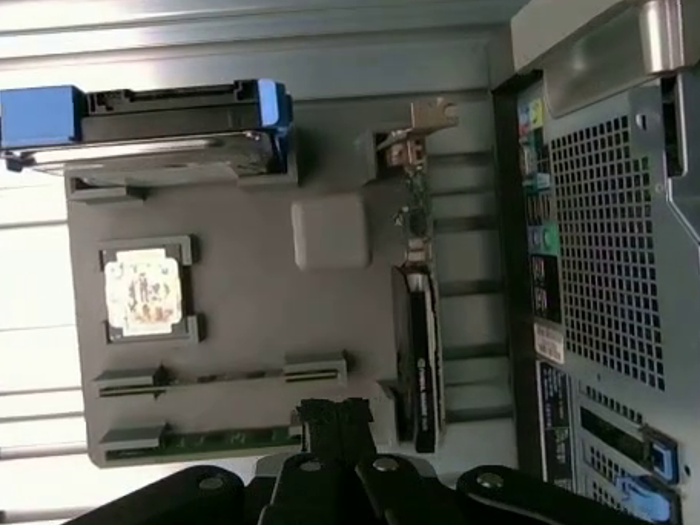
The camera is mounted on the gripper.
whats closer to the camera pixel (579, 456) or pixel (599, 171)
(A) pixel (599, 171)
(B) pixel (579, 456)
(A)
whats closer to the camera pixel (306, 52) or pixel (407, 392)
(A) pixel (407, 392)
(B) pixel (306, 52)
(A)
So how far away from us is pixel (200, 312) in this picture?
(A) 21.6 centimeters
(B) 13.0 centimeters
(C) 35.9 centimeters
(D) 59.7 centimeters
(C)
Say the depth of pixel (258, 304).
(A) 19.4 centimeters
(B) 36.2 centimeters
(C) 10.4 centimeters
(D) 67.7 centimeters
(B)
